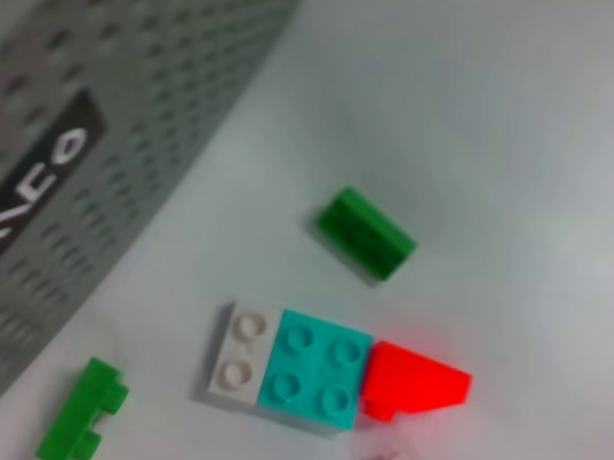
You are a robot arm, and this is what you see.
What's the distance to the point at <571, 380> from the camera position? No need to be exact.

Roughly 24 cm.

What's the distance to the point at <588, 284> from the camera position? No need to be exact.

Roughly 25 cm.

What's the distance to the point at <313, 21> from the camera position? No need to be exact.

Roughly 27 cm.

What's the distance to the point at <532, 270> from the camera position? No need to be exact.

Roughly 25 cm.

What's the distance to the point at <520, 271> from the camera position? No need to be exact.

Roughly 25 cm.

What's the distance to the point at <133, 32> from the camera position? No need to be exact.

Roughly 14 cm.

